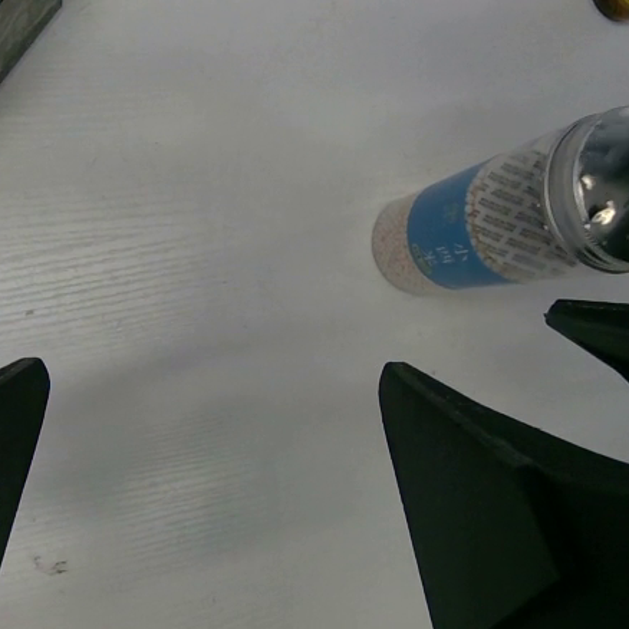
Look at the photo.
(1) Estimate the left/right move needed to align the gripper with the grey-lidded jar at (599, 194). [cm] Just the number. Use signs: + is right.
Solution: 12.7
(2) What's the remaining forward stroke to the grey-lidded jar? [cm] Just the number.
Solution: 6.5
